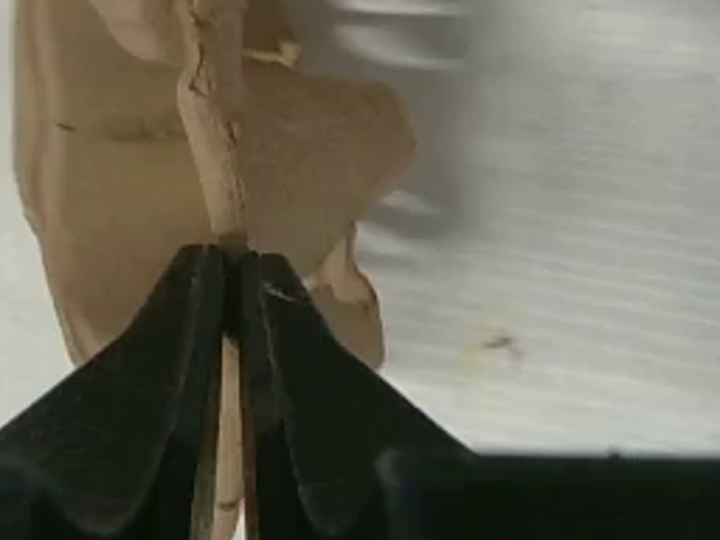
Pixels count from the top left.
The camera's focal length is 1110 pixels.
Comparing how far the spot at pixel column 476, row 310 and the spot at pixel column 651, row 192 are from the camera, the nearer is the spot at pixel column 651, row 192.
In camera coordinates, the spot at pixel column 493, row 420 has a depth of 9.9 in.
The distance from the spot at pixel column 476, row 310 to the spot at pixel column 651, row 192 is 1.9 in.
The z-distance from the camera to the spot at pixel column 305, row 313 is 4.6 in.
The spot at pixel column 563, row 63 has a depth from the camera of 7.8 in.
